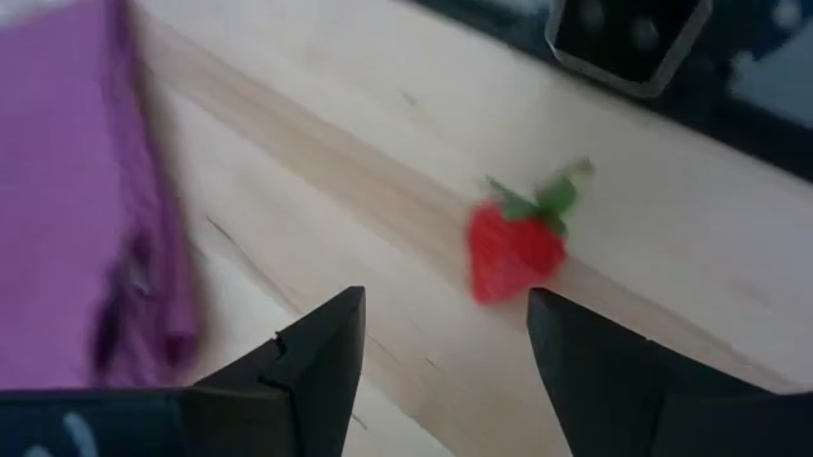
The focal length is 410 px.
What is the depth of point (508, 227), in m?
0.123
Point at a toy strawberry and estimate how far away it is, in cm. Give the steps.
Pixel: (516, 248)
Opposite edges: (473, 210), (564, 240)
Span in the image = sqrt((564 - 473)**2 + (240 - 210)**2) = 96 px
Physical span ~ 2.9 cm
Distance from the camera = focal length * physical span / span in the image = 410 * 2.9 / 96 = 12.4 cm
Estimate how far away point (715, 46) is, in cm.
13.3
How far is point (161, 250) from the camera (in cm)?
16.0
